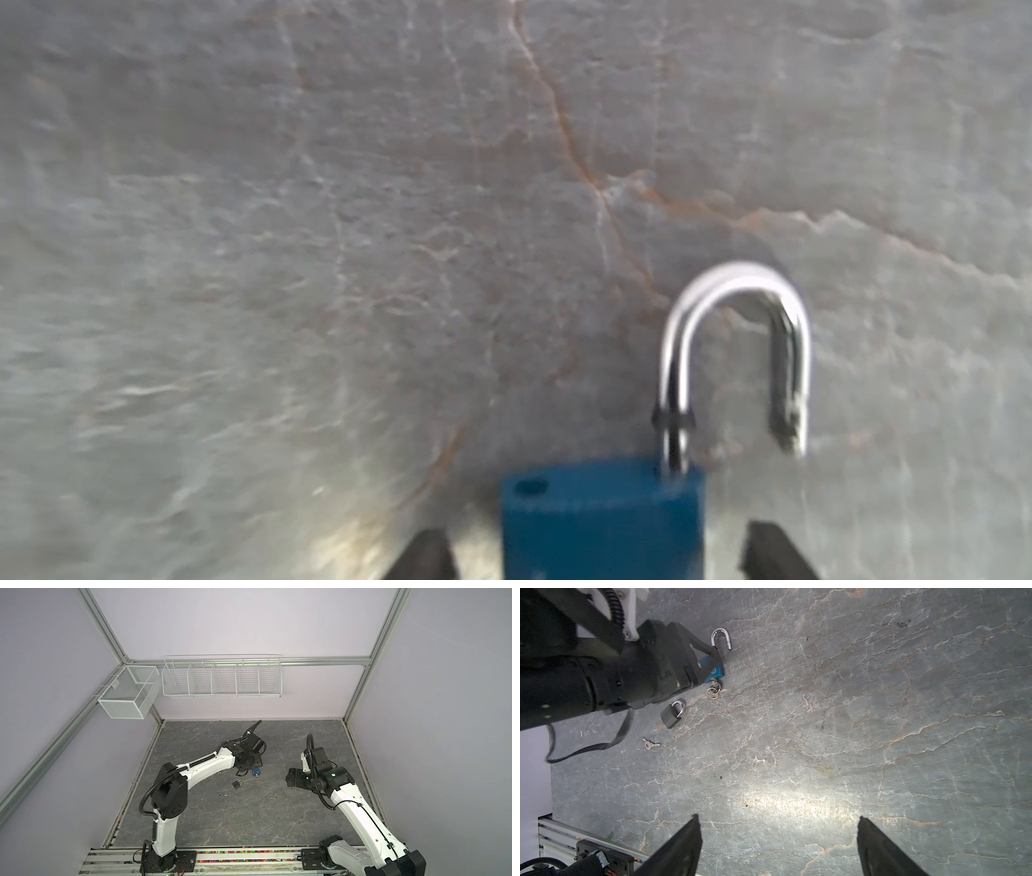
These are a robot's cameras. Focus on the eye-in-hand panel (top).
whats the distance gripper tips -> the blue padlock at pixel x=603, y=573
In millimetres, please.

5 millimetres

